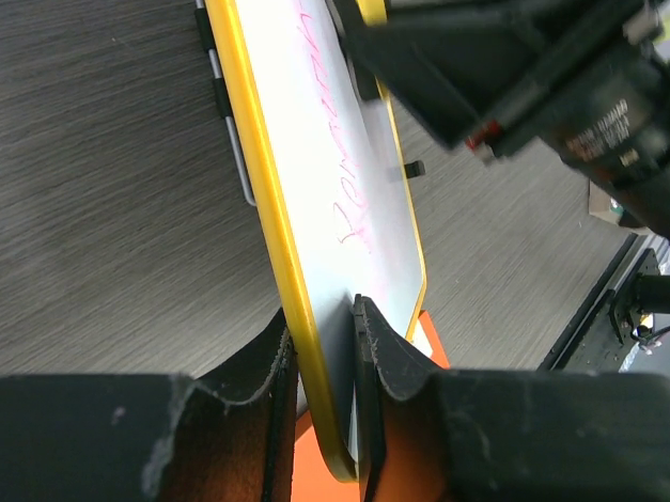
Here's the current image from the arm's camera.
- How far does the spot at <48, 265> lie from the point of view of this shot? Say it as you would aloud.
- Two hundred thirty-seven millimetres
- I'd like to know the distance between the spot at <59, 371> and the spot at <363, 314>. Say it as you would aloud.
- Two hundred six millimetres
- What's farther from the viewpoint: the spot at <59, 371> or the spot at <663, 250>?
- The spot at <663, 250>
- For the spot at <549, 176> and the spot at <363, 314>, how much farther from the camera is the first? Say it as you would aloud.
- Four hundred twenty-eight millimetres
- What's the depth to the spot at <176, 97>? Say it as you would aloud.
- Two hundred eighty-one millimetres
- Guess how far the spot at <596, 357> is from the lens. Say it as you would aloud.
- Six hundred seven millimetres
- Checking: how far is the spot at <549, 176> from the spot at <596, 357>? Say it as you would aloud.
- Two hundred seventy-nine millimetres
